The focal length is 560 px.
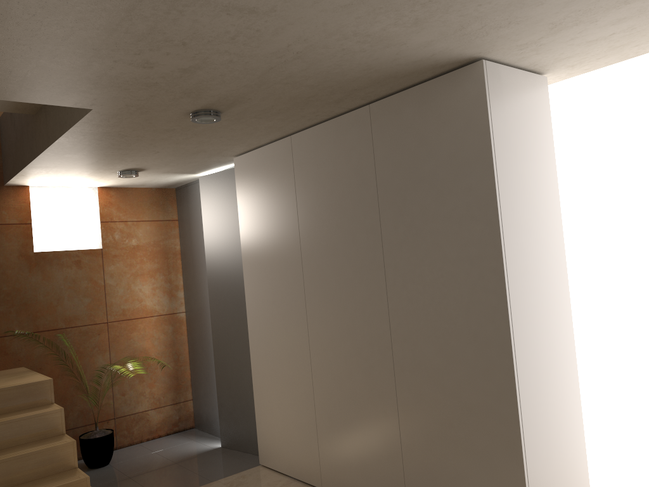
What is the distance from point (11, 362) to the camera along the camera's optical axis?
4861mm

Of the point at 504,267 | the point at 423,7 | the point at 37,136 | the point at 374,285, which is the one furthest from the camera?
the point at 37,136

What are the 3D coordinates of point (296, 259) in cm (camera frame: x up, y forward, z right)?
(-11, 398, -20)

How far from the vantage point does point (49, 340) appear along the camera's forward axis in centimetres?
466

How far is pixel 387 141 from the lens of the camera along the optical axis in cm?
325

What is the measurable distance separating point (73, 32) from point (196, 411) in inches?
178

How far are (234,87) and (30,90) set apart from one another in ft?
3.12

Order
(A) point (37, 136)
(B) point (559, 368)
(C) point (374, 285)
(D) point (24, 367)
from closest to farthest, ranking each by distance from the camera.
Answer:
(B) point (559, 368), (C) point (374, 285), (A) point (37, 136), (D) point (24, 367)

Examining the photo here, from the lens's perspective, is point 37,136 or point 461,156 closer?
point 461,156

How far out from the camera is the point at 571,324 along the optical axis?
3.06 metres

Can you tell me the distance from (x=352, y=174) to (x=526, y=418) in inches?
66.7

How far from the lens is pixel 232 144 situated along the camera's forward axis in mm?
4144

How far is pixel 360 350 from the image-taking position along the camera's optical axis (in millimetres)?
3513

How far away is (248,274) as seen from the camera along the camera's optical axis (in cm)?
449

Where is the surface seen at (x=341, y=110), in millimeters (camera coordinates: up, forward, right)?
(825, 3490, 108)

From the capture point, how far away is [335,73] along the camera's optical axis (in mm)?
2797

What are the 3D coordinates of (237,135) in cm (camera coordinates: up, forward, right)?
(75, 388, -60)

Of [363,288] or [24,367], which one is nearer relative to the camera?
[363,288]

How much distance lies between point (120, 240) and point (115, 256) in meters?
0.17

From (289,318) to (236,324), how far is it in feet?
3.41

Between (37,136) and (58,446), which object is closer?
(58,446)

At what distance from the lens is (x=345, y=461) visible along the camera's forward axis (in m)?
3.68

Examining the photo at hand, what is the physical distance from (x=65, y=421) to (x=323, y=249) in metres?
3.13
